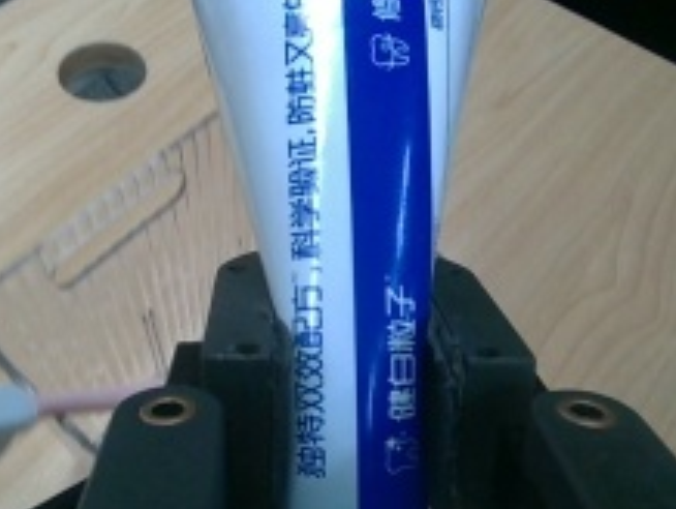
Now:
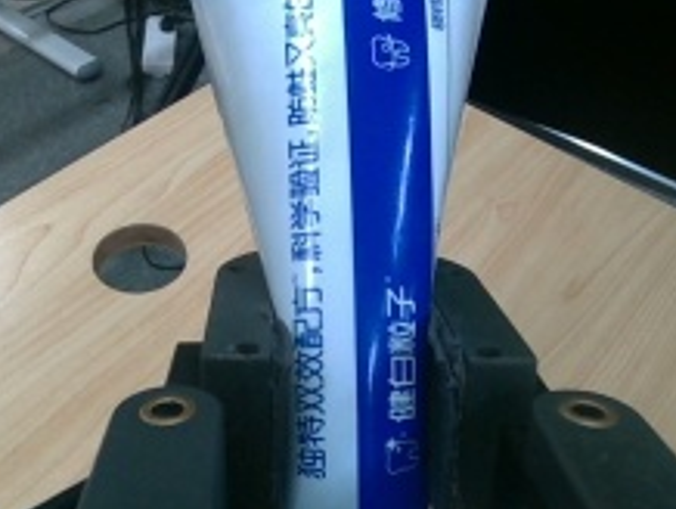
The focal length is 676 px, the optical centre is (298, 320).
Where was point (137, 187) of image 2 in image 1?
[97, 9]
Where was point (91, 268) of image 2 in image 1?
[57, 80]
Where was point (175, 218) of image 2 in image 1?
[135, 37]
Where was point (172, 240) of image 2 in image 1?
[132, 58]
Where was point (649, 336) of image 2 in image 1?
[572, 139]
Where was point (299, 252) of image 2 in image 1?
moved
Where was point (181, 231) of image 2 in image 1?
[141, 48]
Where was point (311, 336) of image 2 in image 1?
moved
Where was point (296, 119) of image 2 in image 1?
moved
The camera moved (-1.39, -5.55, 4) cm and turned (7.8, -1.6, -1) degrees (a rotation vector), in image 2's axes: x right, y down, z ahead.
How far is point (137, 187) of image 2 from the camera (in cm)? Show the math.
In image 1: (97, 9)
Lens distortion: small
Without the rotation = (97, 9) rotated by (-7.8, 1.6, 1) degrees = (131, 113)
Shift in y = 113 - 187 = -74 px
Pixels from centre = 113 - 320 = -207 px
Depth = (focal length * move down - pixels from centre * move ahead) / shift = (676 * (-5.55) - (-207) * 4) / (-74) = (-3751.8 - (-828)) / (-74) = -2923.8 / (-74) = 39.5 cm
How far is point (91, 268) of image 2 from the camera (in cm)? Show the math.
In image 1: (57, 80)
Lens distortion: small
Without the rotation = (57, 80) rotated by (-7.8, 1.6, 1) degrees = (90, 177)
Shift in y = 177 - 268 = -91 px
Pixels from centre = 177 - 320 = -143 px
Depth = (focal length * move down - pixels from centre * move ahead) / shift = (676 * (-5.55) - (-143) * 4) / (-91) = (-3751.8 - (-572)) / (-91) = -3179.8 / (-91) = 34.9 cm
